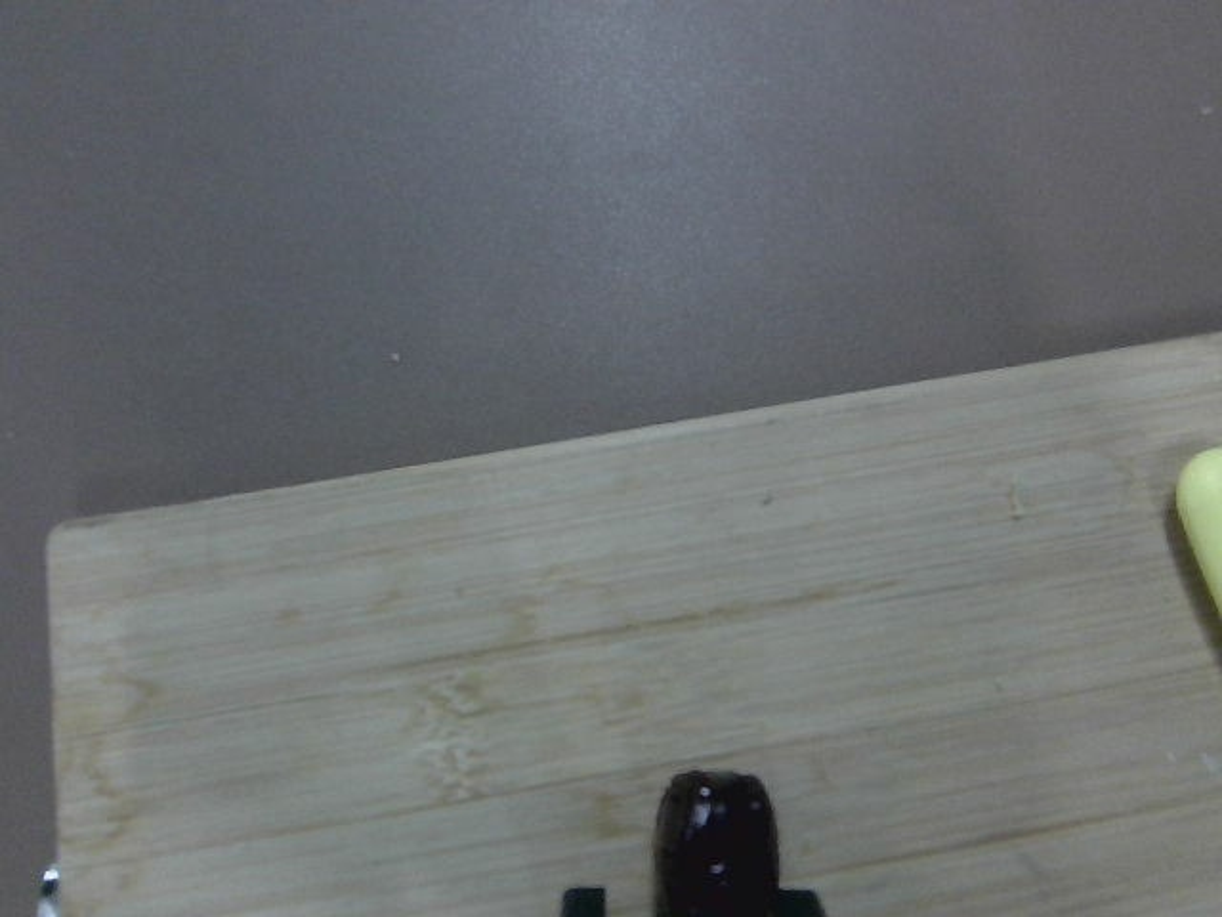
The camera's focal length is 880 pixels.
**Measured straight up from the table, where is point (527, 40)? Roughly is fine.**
Relative to the table, the height of point (527, 40) is 0 centimeters.

